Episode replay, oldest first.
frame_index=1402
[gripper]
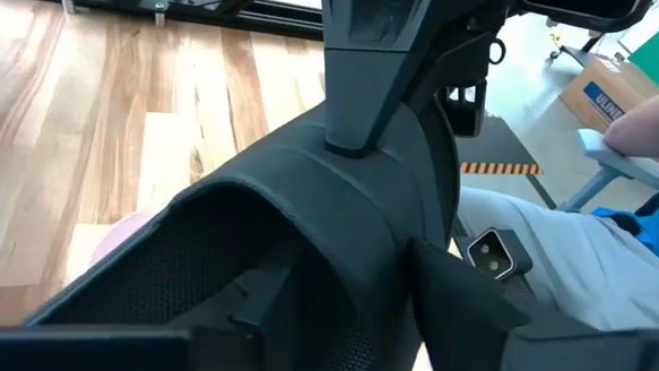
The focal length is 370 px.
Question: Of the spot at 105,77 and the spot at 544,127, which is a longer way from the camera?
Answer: spot at 544,127

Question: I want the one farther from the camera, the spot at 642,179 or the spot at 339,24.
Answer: spot at 642,179

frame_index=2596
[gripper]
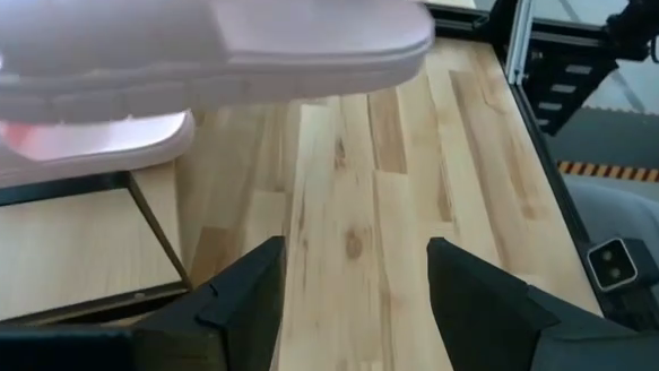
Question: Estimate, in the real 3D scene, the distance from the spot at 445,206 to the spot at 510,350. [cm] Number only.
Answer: 36.8

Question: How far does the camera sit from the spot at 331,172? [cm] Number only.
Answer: 42.8

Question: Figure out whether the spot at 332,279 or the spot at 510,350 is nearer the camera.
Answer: spot at 510,350

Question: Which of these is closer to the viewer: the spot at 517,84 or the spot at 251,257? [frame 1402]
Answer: spot at 251,257

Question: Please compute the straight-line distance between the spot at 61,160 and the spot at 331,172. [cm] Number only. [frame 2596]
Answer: 25.9

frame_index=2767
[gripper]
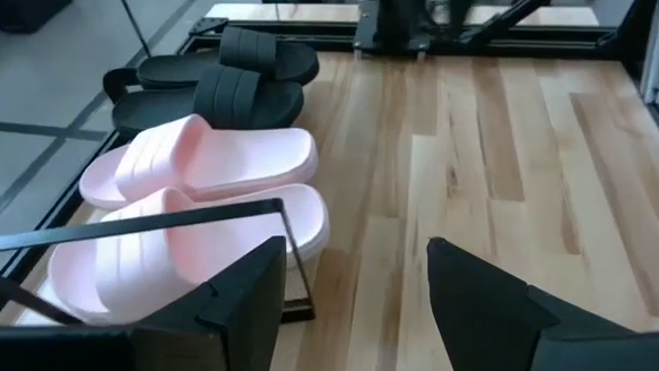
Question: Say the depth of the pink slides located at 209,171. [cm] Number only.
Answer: 38.1

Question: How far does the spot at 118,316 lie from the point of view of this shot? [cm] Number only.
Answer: 29.1

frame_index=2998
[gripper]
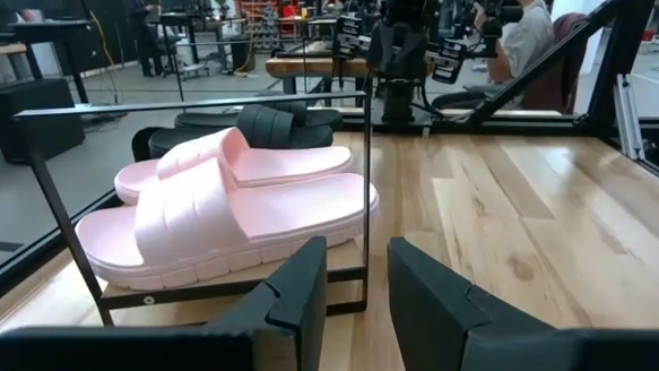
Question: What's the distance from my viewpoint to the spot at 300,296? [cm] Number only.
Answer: 6.8

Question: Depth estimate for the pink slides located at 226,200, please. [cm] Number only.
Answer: 25.9

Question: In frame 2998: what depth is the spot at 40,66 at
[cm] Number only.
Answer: 362.8

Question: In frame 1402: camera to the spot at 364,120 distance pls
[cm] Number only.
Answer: 10.7

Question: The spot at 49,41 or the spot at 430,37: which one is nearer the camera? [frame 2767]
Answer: spot at 430,37

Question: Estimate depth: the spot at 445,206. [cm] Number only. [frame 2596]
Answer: 41.8

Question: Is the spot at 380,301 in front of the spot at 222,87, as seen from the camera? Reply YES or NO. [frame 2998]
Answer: YES

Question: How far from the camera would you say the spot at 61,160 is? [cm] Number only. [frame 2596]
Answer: 30.3

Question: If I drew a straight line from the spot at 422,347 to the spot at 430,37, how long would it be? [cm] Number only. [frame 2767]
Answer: 49.9

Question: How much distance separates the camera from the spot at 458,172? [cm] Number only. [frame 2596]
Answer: 45.0

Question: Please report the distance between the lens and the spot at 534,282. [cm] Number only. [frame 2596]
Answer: 37.3

